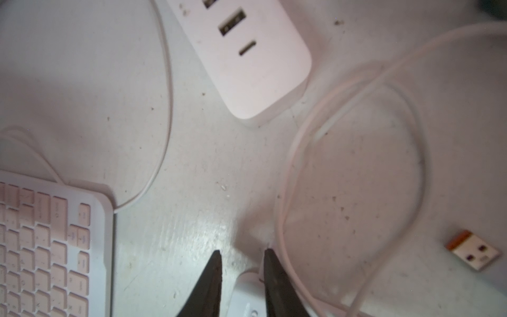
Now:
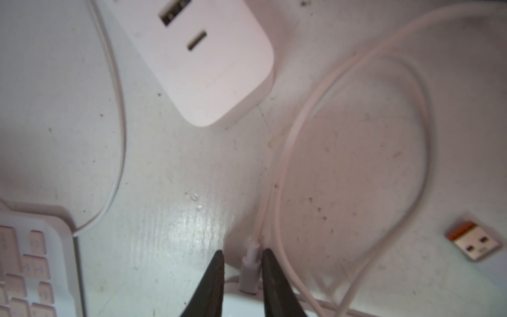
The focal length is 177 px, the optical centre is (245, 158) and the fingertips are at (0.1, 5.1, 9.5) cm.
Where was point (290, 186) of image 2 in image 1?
[316, 184]
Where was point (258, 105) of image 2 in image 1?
[289, 107]
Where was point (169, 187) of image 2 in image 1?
[202, 175]
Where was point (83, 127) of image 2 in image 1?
[135, 118]
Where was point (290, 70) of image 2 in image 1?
[321, 78]
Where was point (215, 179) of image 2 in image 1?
[244, 172]
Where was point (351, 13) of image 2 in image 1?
[381, 32]
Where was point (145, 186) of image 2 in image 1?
[181, 173]
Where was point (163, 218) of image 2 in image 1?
[194, 204]
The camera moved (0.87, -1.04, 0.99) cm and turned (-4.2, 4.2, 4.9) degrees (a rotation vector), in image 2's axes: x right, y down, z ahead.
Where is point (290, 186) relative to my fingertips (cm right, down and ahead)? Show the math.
In image 1: (316, 184)
Lens distortion: small
Corrected for the turn = (316, 184) rotated by (4.2, -4.2, -4.9) degrees = (302, 165)
Disparity in y = 165 - 186 = -21 px
Pixels from centre = 165 - 158 = 7 px
Depth = (focal length × move down - pixels from centre × move ahead) / disparity = (177 × (-1.04) - 7 × 0.99) / (-21) = (-184.08 - 6.93) / (-21) = -191.01 / (-21) = 9.1 cm
Right of the camera = (x - centre x) × depth / focal length = (290 - 245) × 9.1 / 177 = 2.3 cm
Down from the camera = (y - centre y) × depth / focal length = (186 - 158) × 9.1 / 177 = 1.4 cm
Offset = (right, down, depth) - fingertips = (2.3, 1.4, 9.1) - (0.1, 5.1, 9.5) = (2.2, -3.7, -0.4) cm
Between the fingers? no
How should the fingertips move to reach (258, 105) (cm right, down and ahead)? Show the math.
In image 1: (289, 107)
Lens distortion: small
Corrected for the turn = (289, 107) rotated by (4.2, -4.2, -4.9) degrees = (271, 90)
Disparity in y = 90 - 105 = -15 px
Pixels from centre = 90 - 158 = -68 px
Depth = (focal length × move down - pixels from centre × move ahead) / disparity = (177 × (-1.04) - (-68) × 0.99) / (-15) = (-184.08 - (-67.32)) / (-15) = -116.76 / (-15) = 7.8 cm
Right of the camera = (x - centre x) × depth / focal length = (258 - 245) × 7.8 / 177 = 0.6 cm
Down from the camera = (y - centre y) × depth / focal length = (105 - 158) × 7.8 / 177 = -2.3 cm
Offset = (right, down, depth) - fingertips = (0.6, -2.3, 7.8) - (0.1, 5.1, 9.5) = (0.5, -7.4, -1.7) cm
Between the fingers? no
